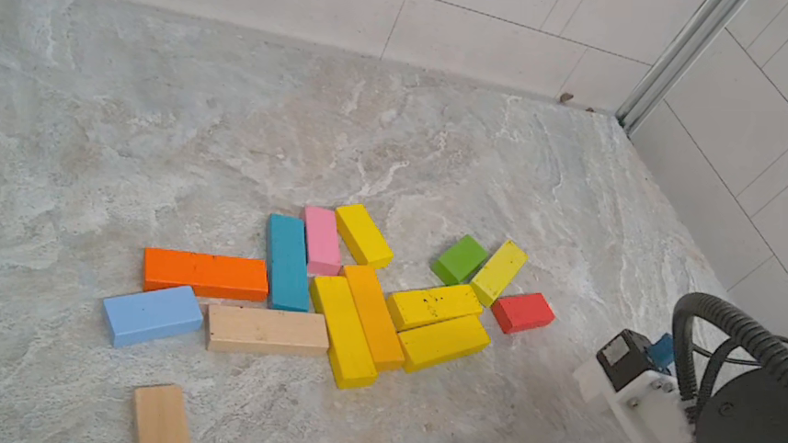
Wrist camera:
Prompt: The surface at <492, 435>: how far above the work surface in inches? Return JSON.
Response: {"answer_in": 0.0}

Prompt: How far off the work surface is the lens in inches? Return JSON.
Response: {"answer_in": 14.7}

